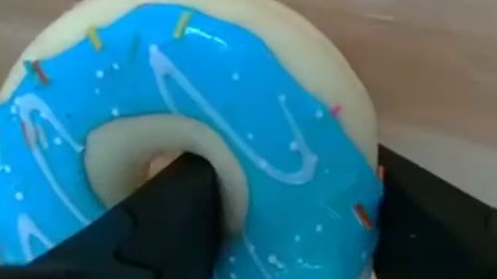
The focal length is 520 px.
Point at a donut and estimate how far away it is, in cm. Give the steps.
Location: (181, 64)
Edge pixels: (11, 71), (375, 243)
Size in pixels = √((375 - 11)² + (243 - 71)²) = 403 px
Actual size ≈ 7.3 cm
Depth = focal length × actual size / size in pixels = 520 × 7.3 / 403 = 9.4 cm
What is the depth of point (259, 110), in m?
0.09
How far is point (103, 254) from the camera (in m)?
0.06
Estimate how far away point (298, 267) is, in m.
0.09
